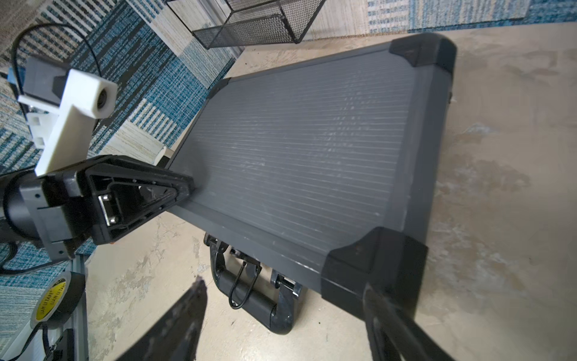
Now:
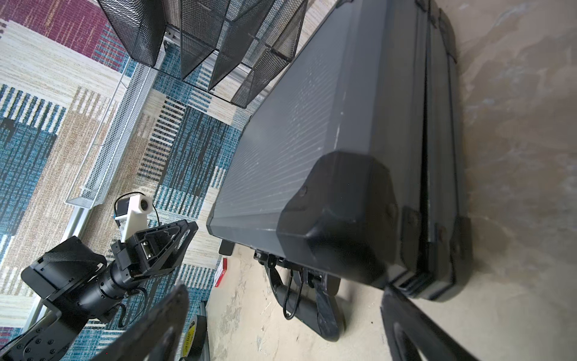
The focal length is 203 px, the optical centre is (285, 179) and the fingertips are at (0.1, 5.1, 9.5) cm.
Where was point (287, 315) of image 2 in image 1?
[233, 305]
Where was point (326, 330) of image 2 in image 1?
[278, 325]
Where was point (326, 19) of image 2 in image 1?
[372, 52]
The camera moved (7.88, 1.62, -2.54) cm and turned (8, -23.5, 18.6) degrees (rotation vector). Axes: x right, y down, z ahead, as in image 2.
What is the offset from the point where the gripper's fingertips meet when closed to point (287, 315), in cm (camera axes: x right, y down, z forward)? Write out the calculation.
In image 1: (233, 305)
Lens distortion: small
Without the rotation = (233, 305) rotated by (-8, 23.5, -18.6) degrees = (369, 349)
Disparity in x = 369 - 287 = 82 px
Pixels from centre = 369 - 285 = 84 px
Depth = (focal length * move right - pixels from centre * move ahead) / disparity = (203 * 7.88 - 84 * (-2.54)) / 82 = (1599.64 - (-213.36)) / 82 = 1813 / 82 = 22.1 cm
Right of the camera ≈ 0.2 cm
Down from the camera ≈ 13.9 cm
Offset = (right, down, depth) - fingertips = (0.2, 13.9, 22.1) - (0.1, 5.1, 9.5) = (0.1, 8.8, 12.6) cm
Is that point where the fingertips would close? no
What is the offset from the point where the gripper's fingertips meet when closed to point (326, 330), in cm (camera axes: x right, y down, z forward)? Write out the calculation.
In image 1: (278, 325)
Lens distortion: small
Without the rotation = (278, 325) rotated by (-8, 23.5, -18.6) degrees = (437, 376)
Disparity in x = 437 - 326 = 111 px
Pixels from centre = 437 - 285 = 152 px
Depth = (focal length * move right - pixels from centre * move ahead) / disparity = (203 * 7.88 - 152 * (-2.54)) / 111 = (1599.64 - (-386.08)) / 111 = 1985.72 / 111 = 17.9 cm
Right of the camera ≈ 3.6 cm
Down from the camera ≈ 12.5 cm
Offset = (right, down, depth) - fingertips = (3.6, 12.5, 17.9) - (0.1, 5.1, 9.5) = (3.5, 7.4, 8.4) cm
Is that point where the fingertips would close? no
